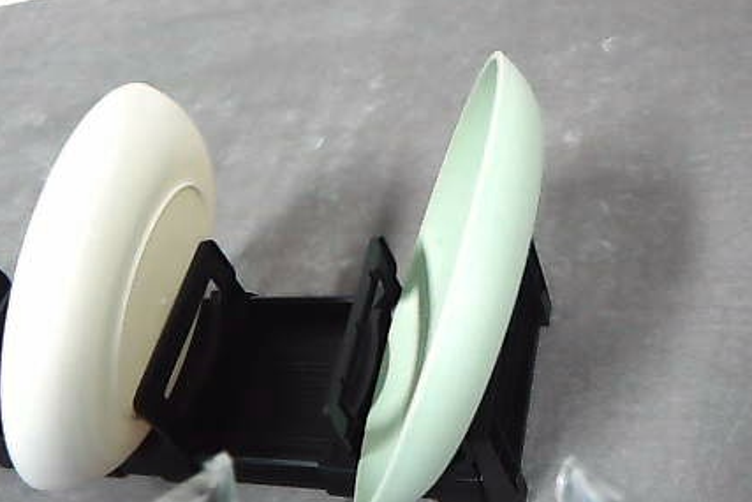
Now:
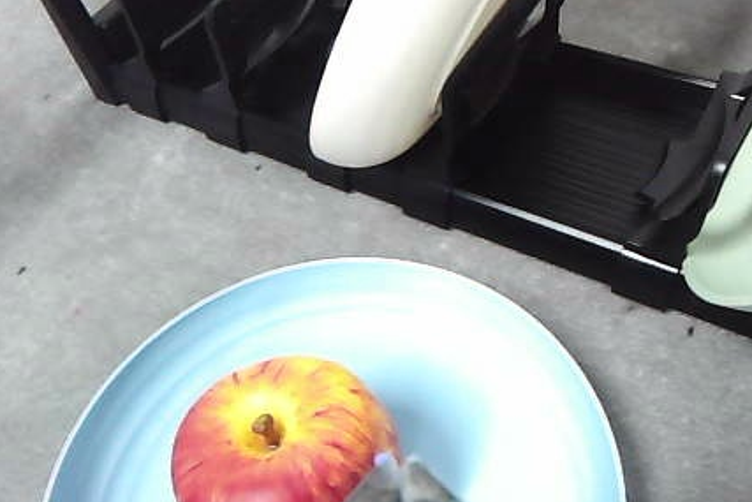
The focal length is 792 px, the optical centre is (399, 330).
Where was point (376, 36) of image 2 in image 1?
[27, 435]
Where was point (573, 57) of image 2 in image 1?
[262, 306]
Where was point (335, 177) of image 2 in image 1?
hidden
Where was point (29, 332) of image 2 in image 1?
out of view
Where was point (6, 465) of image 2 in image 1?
out of view
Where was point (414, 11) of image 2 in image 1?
[48, 410]
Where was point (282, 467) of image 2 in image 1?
out of view
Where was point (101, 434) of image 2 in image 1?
out of view
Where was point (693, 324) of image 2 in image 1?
hidden
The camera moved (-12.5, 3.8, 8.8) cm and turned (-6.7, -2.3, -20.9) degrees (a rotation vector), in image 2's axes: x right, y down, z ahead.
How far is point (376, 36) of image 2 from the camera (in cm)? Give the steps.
Same point in image 1: (27, 435)
Lens distortion: small
Corrected for the turn = (27, 435) rotated by (6.7, 2.3, 20.9) degrees = (68, 212)
Disparity in x = 68 - 376 = -308 px
Pixels from centre = 68 - 399 = -331 px
Depth = (focal length * move right - pixels from centre * move ahead) / disparity = (792 * (-12.5) - (-331) * 8.8) / (-308) = (-9900 - (-2912.8)) / (-308) = -6987.2 / (-308) = 22.7 cm
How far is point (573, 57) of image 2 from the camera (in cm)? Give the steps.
Same point in image 1: (262, 306)
Lens distortion: small
Corrected for the turn = (262, 306) rotated by (6.7, 2.3, 20.9) degrees = (327, 173)
Disparity in x = 327 - 573 = -246 px
Pixels from centre = 327 - 399 = -72 px
Depth = (focal length * move right - pixels from centre * move ahead) / disparity = (792 * (-12.5) - (-72) * 8.8) / (-246) = (-9900 - (-633.6)) / (-246) = -9266.4 / (-246) = 37.7 cm
